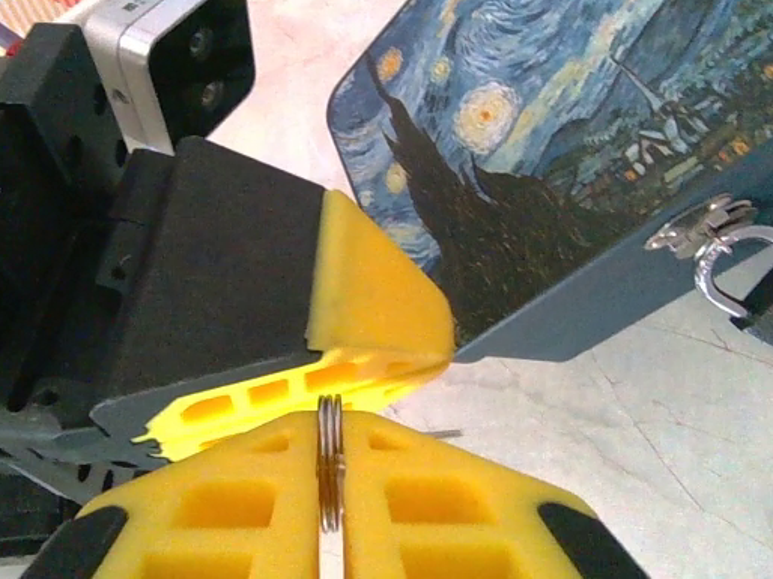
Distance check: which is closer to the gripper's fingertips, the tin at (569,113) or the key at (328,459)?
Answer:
the key
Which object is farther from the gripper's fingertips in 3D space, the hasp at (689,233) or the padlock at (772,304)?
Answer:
the padlock
